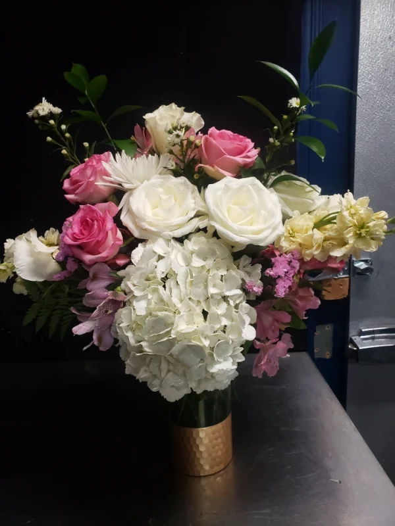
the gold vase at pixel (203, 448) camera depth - 90.4 centimeters
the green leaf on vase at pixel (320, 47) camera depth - 82.3 centimeters
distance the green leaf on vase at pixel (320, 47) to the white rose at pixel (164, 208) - 30.0 centimeters
